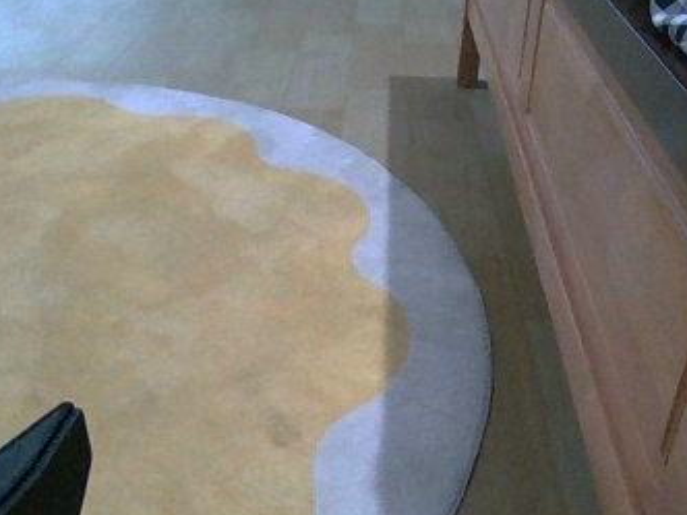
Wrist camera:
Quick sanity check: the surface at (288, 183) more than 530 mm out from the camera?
Yes

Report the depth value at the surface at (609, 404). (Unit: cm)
56.8 cm

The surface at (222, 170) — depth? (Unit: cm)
126.7 cm

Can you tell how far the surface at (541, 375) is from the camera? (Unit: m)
0.910 m

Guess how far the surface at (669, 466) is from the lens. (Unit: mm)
395 mm

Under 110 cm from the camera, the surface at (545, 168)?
Yes

